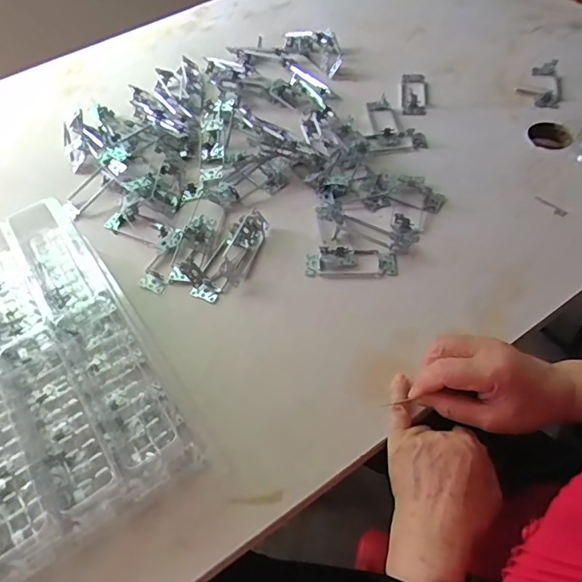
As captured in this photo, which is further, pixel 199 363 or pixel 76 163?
pixel 76 163

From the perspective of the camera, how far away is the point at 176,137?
0.714 meters

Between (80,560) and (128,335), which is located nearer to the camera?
(80,560)

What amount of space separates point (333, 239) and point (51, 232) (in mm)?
316

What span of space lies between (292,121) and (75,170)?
1.060 feet

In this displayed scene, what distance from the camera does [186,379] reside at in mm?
507

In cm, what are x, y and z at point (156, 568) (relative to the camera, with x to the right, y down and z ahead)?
(-11.1, 23.0, 40.9)

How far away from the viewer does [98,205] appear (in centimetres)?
66.2

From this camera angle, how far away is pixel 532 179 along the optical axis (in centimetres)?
62.0

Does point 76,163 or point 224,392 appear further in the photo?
point 76,163

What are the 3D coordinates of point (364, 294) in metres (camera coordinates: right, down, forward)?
(0.082, 0.004, 0.548)

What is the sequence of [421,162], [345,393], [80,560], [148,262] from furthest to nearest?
[421,162], [148,262], [345,393], [80,560]

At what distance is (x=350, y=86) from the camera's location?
2.439ft

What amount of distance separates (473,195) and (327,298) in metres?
0.239

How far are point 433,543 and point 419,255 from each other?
304mm

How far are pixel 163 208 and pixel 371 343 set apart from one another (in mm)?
317

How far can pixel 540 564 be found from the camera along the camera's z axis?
0.324 metres

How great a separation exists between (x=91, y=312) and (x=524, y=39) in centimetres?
77.1

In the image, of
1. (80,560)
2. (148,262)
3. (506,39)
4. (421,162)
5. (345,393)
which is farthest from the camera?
(506,39)

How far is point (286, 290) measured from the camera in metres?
0.567

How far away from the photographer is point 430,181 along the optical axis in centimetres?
62.3

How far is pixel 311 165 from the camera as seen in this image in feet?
2.191

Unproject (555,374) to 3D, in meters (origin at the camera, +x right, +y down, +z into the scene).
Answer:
(0.232, 0.074, 0.432)
